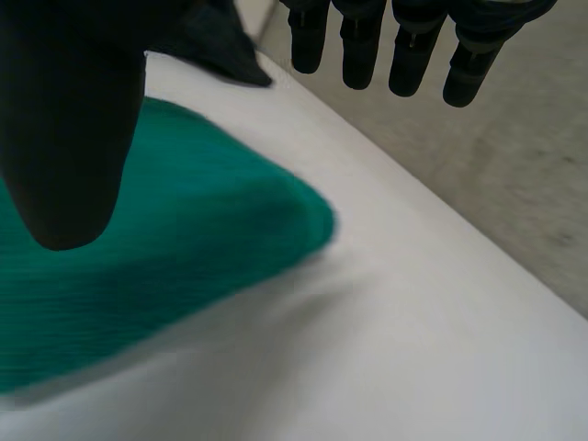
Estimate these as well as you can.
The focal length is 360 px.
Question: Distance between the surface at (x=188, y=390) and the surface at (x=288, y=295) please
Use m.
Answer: ~0.093 meters

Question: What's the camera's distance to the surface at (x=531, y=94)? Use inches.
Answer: ~22.1 inches

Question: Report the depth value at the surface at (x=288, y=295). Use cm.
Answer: ~24.1 centimeters

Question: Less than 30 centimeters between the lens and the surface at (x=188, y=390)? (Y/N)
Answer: Y

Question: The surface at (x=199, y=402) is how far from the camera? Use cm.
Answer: ~16.1 centimeters

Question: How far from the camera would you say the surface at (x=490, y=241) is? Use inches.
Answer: ~24.1 inches

